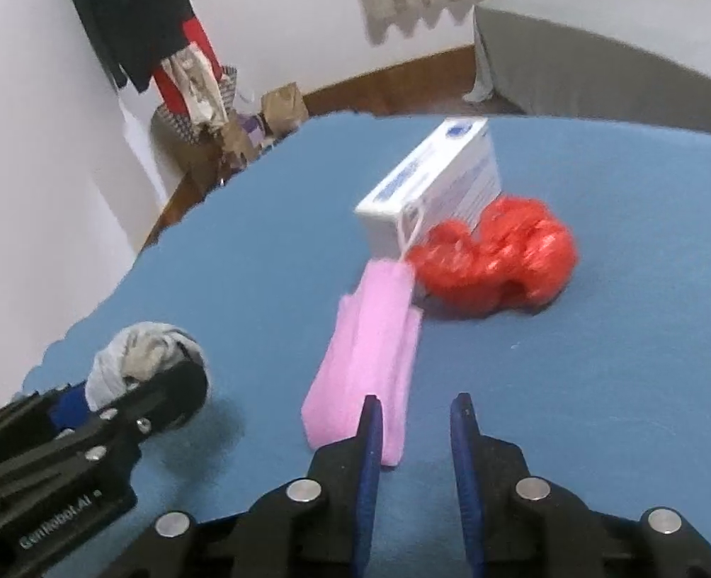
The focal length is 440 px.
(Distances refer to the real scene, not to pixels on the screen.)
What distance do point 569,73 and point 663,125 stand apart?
1.459 ft

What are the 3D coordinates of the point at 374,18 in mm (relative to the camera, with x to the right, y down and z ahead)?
(57, -1431, 1989)

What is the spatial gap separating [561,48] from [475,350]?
3.942 feet

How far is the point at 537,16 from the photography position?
1092 mm

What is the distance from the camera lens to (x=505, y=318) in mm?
203

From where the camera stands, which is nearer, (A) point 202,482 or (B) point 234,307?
(A) point 202,482

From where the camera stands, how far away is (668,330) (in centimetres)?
16.0

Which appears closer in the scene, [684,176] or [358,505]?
[358,505]

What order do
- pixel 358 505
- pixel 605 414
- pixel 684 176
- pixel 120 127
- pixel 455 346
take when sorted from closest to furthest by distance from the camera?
pixel 358 505
pixel 605 414
pixel 455 346
pixel 684 176
pixel 120 127

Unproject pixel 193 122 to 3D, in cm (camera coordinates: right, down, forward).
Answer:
(-60.7, -60.0, 143.6)

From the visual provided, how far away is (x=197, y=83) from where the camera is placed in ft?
4.66

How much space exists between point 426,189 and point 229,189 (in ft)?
1.10

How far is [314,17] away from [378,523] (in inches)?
93.74

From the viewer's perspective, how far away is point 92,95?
1.23 m

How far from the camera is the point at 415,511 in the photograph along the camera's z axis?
5.95 inches

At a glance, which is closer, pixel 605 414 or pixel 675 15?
pixel 605 414

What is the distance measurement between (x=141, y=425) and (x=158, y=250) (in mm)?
342

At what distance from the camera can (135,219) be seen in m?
1.41

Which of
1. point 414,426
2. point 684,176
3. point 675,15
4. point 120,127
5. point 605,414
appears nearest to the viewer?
point 605,414

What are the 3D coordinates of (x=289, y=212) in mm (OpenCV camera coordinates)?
(-58, -67, 376)

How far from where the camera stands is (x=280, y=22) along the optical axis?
1.97m

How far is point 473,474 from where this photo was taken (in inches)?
3.12

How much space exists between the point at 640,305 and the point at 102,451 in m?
0.23
